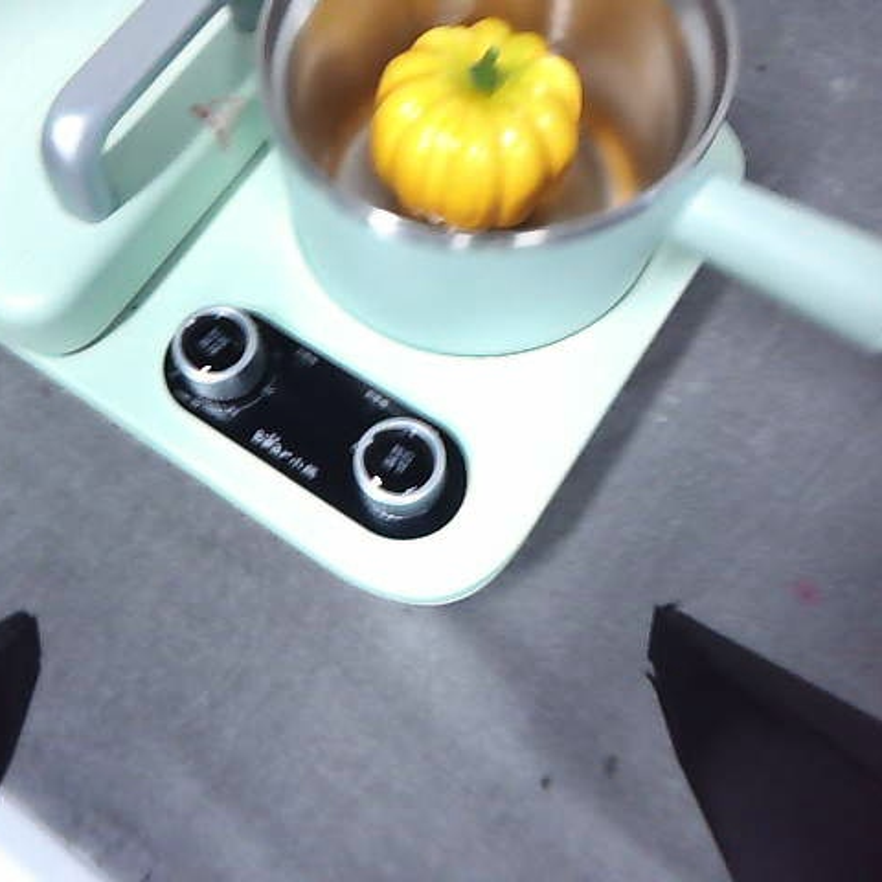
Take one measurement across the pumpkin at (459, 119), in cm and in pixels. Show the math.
True span ≈ 8.0 cm
Endpoints: (374, 97), (575, 150)
Apparent span = √((575 - 374)² + (150 - 97)²) = 208 px
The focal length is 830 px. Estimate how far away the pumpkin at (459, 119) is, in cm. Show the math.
Depth = focal length × true span / apparent span = 830 × 8.0 / 208 = 31.9 cm
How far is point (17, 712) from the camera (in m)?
0.116
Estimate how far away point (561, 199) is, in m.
0.333
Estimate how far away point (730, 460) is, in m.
0.363
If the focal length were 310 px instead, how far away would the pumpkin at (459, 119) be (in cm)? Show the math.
Depth = focal length × true span / apparent span = 310 × 8.0 / 208 = 11.9 cm
